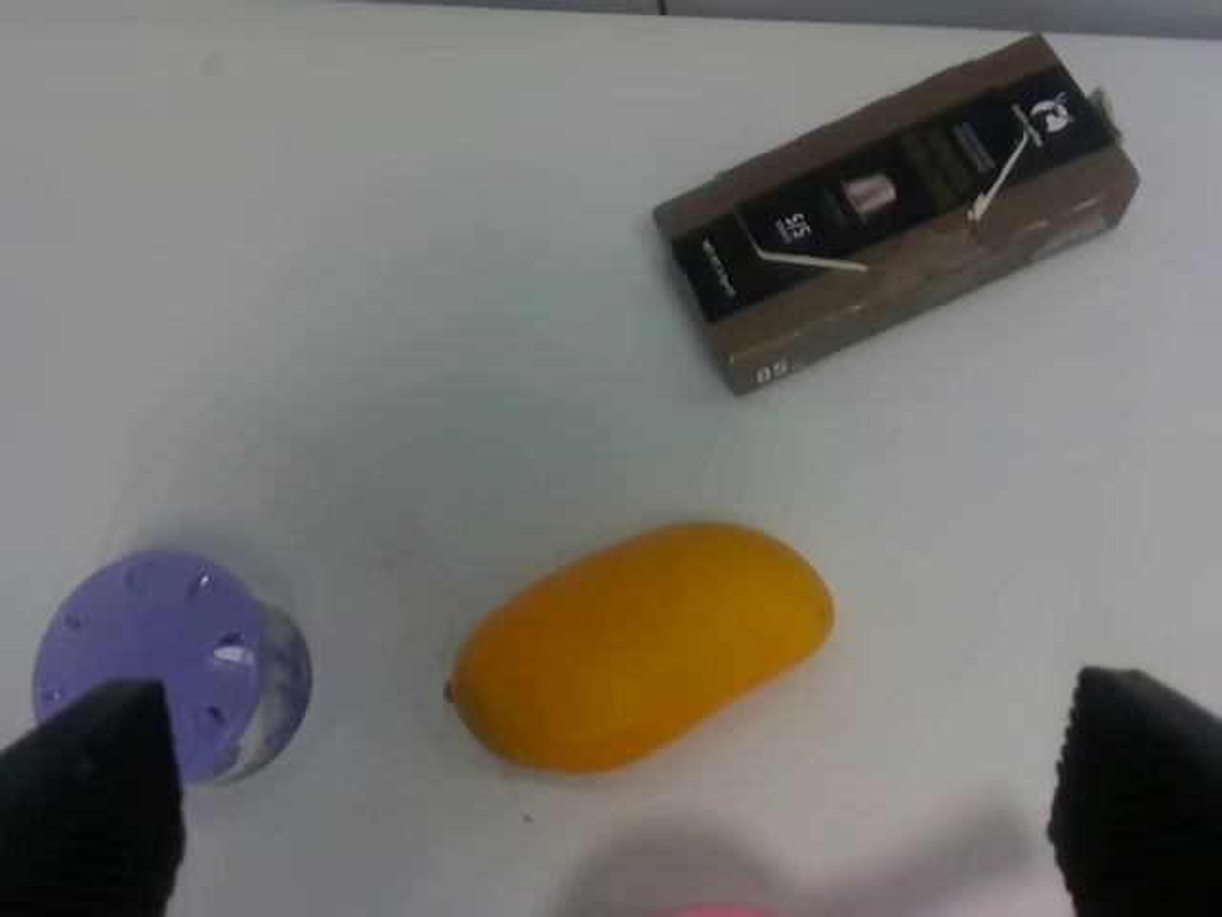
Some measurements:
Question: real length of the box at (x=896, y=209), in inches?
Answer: 5.8

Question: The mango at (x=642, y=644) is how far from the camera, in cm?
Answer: 33.6

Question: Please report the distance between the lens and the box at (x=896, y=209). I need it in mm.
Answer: 381

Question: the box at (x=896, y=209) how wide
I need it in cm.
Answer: 7.1

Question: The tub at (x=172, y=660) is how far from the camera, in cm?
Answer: 36.1

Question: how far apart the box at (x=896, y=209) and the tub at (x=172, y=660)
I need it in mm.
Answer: 273

